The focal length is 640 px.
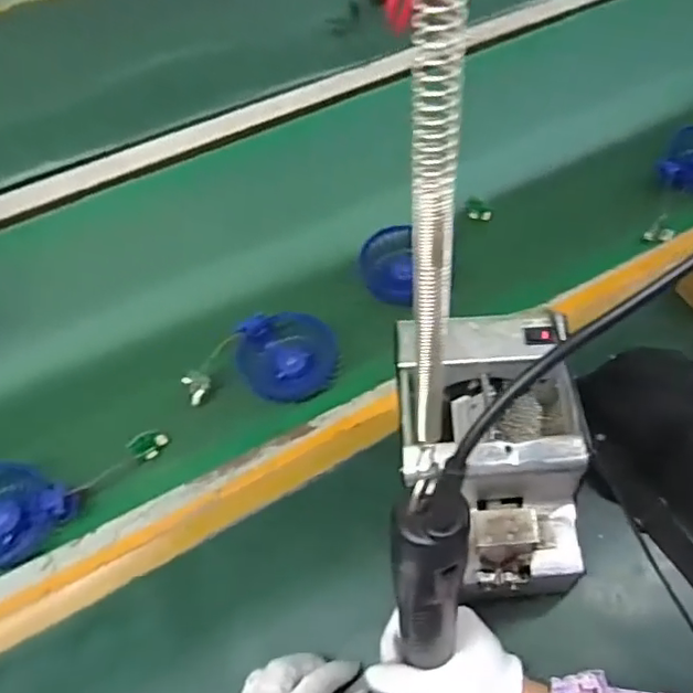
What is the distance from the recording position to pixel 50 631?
0.53 metres

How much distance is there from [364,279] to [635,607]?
0.40 m

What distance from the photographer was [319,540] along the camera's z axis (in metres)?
0.54

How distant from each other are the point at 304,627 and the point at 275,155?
0.55 meters

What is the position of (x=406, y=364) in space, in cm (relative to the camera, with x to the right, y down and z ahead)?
(4.5, 1.4, 44.8)

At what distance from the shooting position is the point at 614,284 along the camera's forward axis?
60.9 cm

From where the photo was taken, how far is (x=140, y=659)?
20.01 inches

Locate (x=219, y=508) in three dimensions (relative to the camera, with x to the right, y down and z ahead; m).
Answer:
(-0.103, 0.141, 0.568)

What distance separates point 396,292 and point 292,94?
343 mm

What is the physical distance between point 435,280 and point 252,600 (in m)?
0.42

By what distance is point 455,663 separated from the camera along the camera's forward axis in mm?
401

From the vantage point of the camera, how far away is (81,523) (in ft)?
1.93

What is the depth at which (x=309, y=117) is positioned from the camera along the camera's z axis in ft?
2.71

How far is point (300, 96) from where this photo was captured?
858 millimetres

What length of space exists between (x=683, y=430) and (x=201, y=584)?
0.41m

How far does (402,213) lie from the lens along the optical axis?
0.75 metres

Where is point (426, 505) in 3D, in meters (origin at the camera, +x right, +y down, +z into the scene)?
(0.037, 0.072, 0.278)
